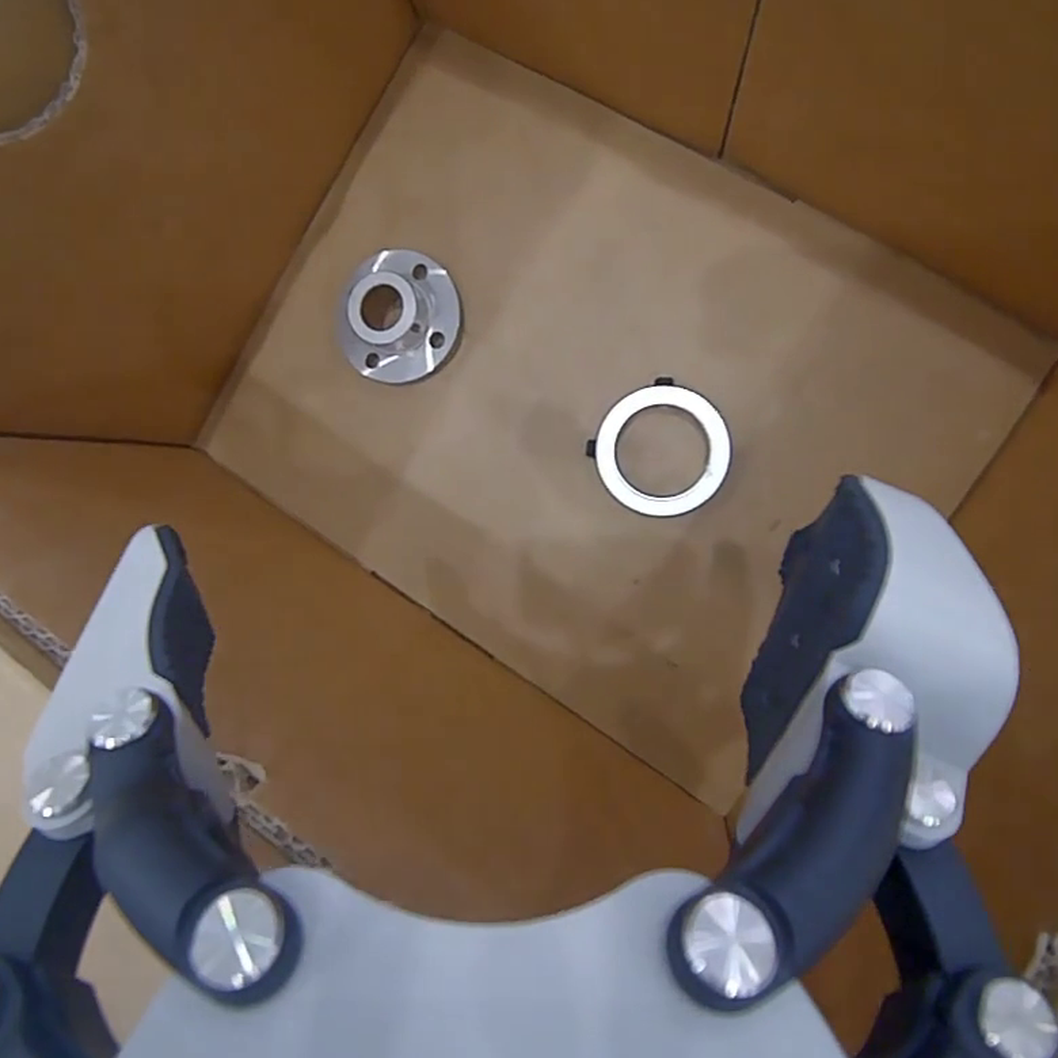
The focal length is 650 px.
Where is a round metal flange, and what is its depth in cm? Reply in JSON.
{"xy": [396, 328], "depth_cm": 25.7}
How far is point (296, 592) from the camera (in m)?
0.233
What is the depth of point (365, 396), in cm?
28.6
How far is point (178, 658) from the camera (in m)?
0.091
